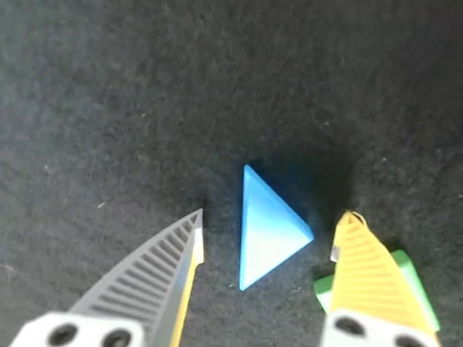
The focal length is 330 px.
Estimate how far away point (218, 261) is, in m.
0.125
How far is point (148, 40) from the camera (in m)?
0.095
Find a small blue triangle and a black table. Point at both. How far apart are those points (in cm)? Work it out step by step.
Small blue triangle: pixel (269, 231), depth ≈ 10.9 cm
Black table: pixel (145, 87), depth ≈ 10.0 cm
Gap in the image plane ≈ 6.0 cm
Depth gap = 10.9 - 10.0 = 0.9 cm
Total distance = sqrt(gap in the image plane^2 + depth gap^2) = sqrt(6.0^2 + 0.9^2) = 6.1 cm
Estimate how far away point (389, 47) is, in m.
0.091
